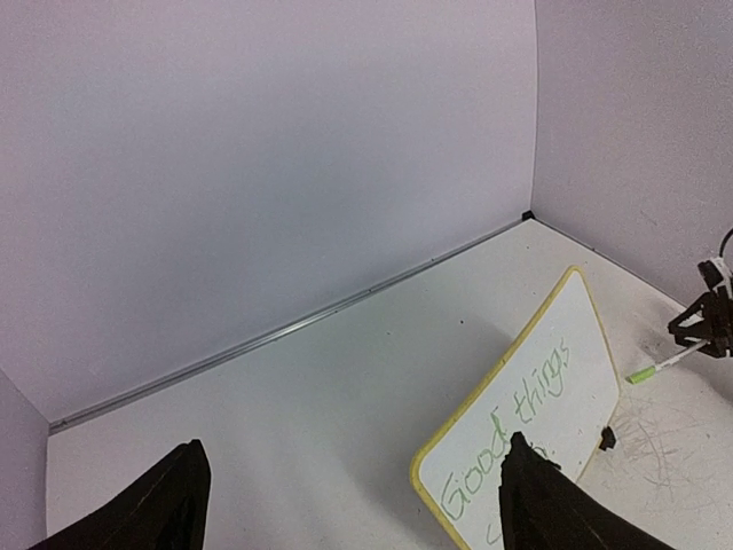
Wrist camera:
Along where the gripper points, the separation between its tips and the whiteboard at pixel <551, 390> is 189 millimetres.
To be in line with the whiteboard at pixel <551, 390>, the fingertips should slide 186 millimetres right.
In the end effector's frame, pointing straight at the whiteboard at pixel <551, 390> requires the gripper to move down.
